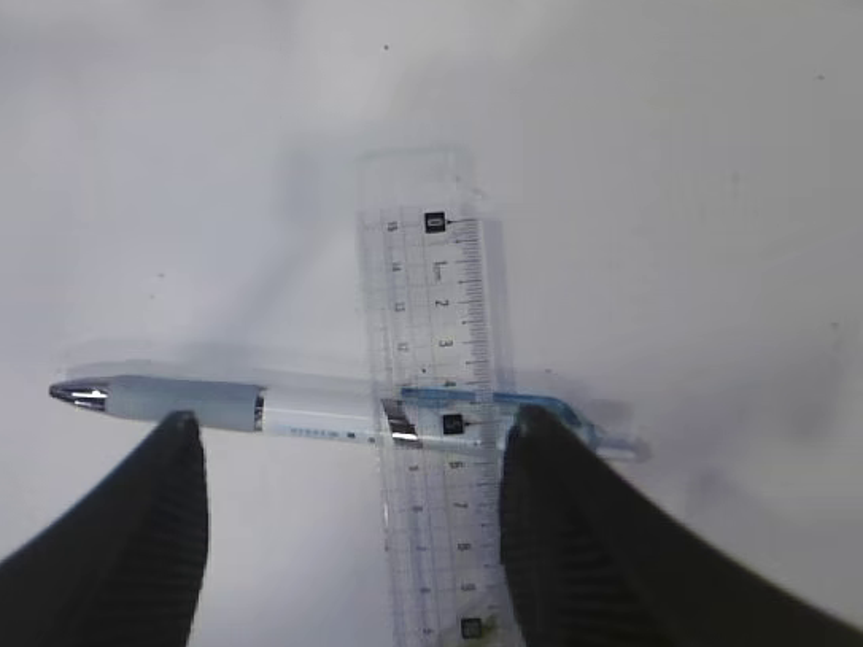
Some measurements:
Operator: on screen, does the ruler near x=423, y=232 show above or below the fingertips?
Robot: The ruler near x=423, y=232 appears above the fingertips in the photo.
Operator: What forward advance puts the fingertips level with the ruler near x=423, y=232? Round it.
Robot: About 9 centimeters along the axis.
